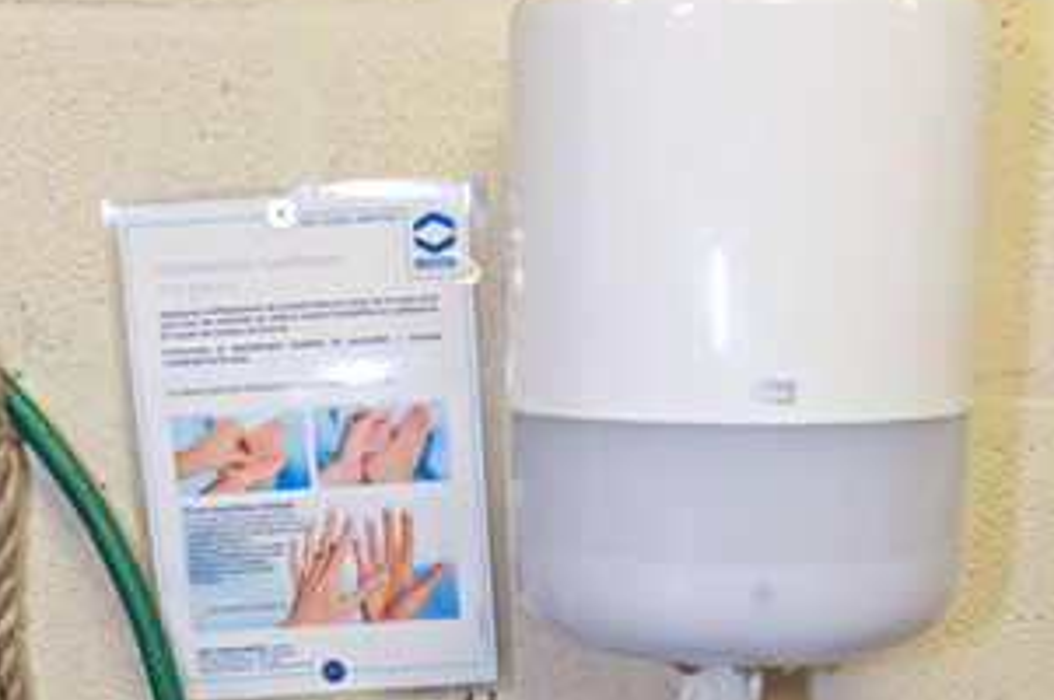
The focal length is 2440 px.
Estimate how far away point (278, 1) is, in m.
1.478
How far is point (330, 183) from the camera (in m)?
1.498
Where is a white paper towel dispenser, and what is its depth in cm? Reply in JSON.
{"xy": [747, 295], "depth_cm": 126.1}
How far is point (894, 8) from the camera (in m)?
1.255
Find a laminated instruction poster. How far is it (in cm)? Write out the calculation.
Pixel: (313, 435)
Edges: (288, 194), (341, 691)
Size in the image = √((341 - 288)² + (691 - 194)²) = 500 px
Real size ≈ 31.4 cm
Depth = focal length × real size / size in the image = 2440 × 31.4 / 500 = 153.2 cm
